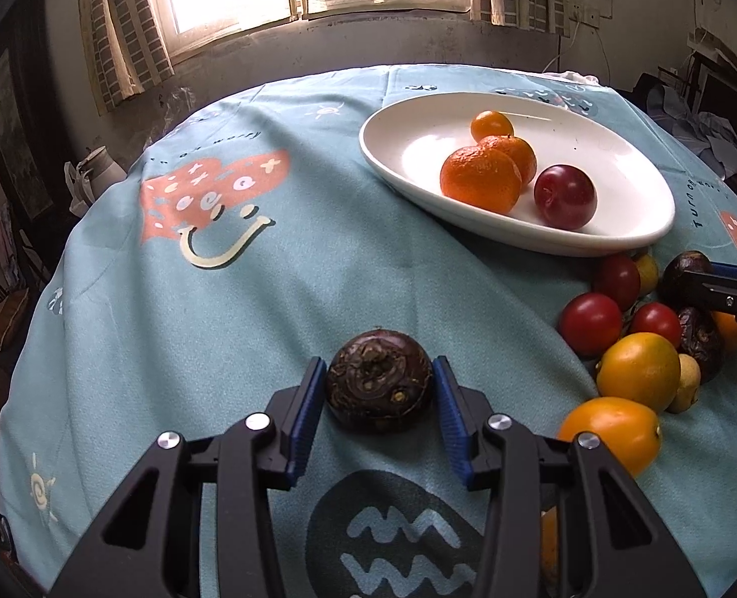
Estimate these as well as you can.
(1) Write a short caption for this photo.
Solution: Gripper and assorted produce on a table
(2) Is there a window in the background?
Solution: Yes, at the top.
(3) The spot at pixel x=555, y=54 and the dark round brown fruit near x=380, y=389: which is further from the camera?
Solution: spot at pixel x=555, y=54
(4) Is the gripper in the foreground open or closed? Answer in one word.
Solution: Open
